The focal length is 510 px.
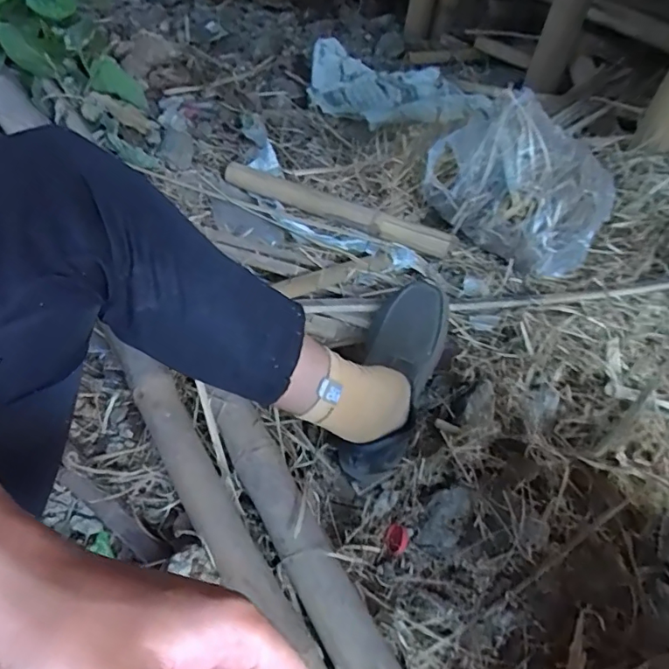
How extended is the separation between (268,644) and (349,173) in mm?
903

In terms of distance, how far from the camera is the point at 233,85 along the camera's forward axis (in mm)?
1266

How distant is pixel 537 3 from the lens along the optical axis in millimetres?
1710

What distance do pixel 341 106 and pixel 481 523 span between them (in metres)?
1.030

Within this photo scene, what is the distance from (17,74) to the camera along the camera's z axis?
983mm

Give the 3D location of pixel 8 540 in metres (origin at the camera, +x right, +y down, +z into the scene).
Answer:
(-0.125, 0.079, 0.193)

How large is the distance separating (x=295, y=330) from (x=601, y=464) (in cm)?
44.3

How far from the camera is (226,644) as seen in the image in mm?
199

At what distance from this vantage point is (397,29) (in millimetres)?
1766

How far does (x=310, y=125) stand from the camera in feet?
4.002

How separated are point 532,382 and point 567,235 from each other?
0.234m

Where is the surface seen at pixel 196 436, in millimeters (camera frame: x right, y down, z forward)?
(-159, 118, 586)

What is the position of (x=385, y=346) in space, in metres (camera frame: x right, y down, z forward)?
(0.064, 0.016, 0.658)

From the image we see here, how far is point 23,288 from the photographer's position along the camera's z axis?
0.334 meters

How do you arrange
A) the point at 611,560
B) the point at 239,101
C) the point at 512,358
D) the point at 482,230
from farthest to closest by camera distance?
the point at 239,101, the point at 482,230, the point at 512,358, the point at 611,560

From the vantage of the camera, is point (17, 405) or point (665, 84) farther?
point (665, 84)

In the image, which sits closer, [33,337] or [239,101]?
[33,337]

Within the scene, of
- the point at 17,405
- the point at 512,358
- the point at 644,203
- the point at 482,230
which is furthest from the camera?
the point at 644,203

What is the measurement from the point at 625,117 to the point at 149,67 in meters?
1.189

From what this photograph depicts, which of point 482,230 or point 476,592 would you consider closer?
point 476,592

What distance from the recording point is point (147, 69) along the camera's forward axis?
127.3 centimetres

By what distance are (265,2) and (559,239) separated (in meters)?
1.435

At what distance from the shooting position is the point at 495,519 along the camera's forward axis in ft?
2.011
